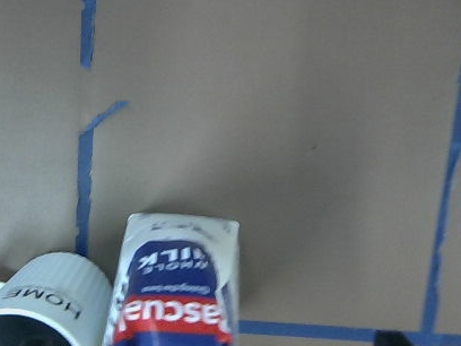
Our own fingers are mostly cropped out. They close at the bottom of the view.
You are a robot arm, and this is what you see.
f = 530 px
<question>With 3 in more along my pointing direction, would I still be short of the cup @ 57,300? Return a boolean.</question>
<answer>True</answer>
<question>Does the end effector need a leftward or rightward shift to align with the cup @ 57,300?</question>
<answer>Left</answer>
